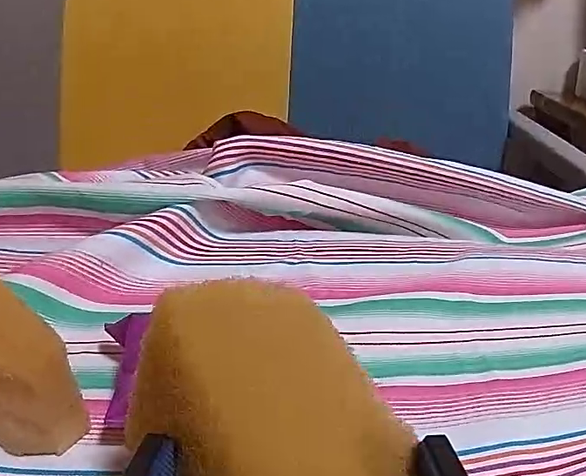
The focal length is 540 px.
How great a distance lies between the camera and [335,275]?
0.298 metres

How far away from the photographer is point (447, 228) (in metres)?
0.402

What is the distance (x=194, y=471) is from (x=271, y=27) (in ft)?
2.570

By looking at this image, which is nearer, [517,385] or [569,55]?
[517,385]

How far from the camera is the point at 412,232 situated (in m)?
0.385

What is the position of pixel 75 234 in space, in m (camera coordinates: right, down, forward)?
(-0.134, -0.004, 0.313)

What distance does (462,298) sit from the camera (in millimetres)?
284

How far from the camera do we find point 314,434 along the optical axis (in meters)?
0.106

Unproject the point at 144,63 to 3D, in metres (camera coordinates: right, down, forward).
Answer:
(-0.231, -0.280, 0.795)

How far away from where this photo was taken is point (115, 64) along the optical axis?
79.3cm

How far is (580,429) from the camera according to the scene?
0.643 ft

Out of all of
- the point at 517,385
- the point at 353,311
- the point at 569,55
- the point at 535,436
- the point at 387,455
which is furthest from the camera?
the point at 569,55

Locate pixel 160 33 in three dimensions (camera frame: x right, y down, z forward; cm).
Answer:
(-20.6, -32.7, 78.6)

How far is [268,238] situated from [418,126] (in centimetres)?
56.9

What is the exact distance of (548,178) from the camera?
725 mm

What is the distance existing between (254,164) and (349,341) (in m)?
0.155

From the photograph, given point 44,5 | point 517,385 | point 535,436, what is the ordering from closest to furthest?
1. point 535,436
2. point 517,385
3. point 44,5

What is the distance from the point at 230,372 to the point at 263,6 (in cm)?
78.0

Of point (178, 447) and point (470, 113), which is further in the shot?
point (470, 113)

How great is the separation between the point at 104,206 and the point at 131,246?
0.161 ft

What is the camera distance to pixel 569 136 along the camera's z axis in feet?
3.095

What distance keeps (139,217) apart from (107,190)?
0.037 meters

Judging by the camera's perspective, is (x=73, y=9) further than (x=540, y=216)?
Yes
